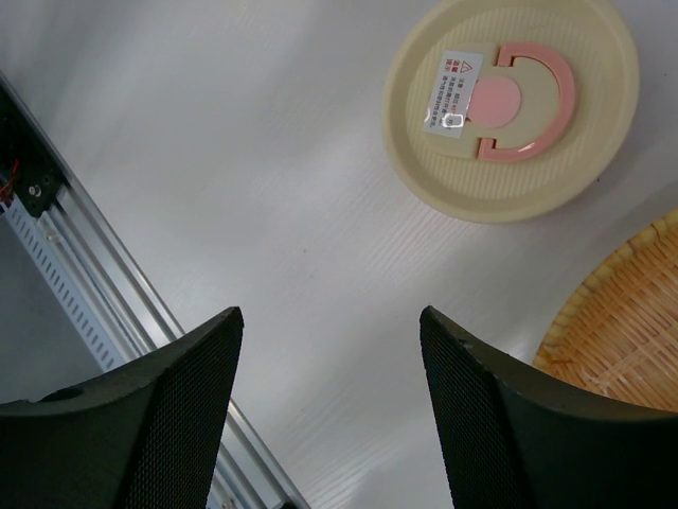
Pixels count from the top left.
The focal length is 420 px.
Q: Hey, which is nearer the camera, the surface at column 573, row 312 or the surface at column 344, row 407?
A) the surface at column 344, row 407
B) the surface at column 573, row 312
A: B)
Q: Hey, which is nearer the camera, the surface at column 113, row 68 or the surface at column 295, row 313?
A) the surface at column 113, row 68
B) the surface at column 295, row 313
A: B)
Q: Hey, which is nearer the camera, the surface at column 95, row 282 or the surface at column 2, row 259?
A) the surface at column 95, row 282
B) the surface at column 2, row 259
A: A)
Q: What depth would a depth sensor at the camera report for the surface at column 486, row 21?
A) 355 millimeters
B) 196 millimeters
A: B)
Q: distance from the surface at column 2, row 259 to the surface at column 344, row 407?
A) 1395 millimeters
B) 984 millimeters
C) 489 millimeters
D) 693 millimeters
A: C)
